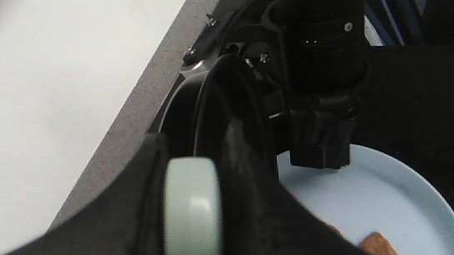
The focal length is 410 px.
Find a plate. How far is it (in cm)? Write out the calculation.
Pixel: (377, 194)
Edges: (363, 239), (408, 167)
Apparent span = √((408 - 363)² + (239 - 167)²) = 85 px
Physical span ≈ 6.7 cm
Depth = focal length · physical span / apparent span = 410 · 6.7 / 85 = 32.3 cm
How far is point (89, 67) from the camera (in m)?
0.656
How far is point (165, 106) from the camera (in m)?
0.645
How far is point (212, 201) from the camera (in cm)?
9.2
